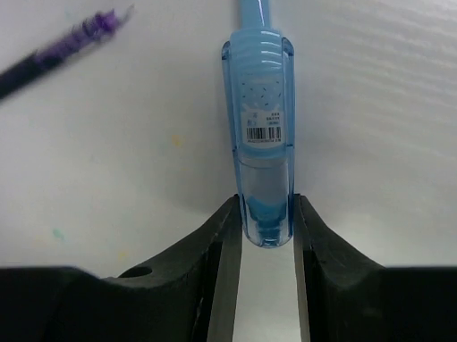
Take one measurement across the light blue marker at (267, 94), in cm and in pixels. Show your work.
True size ≈ 2.7 cm
Endpoints: (226, 95), (294, 94)
Size in pixels = √((294 - 226)² + (95 - 94)²) = 68 px
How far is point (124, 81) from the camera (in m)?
0.15
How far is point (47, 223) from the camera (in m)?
0.18
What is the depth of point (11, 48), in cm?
15.0
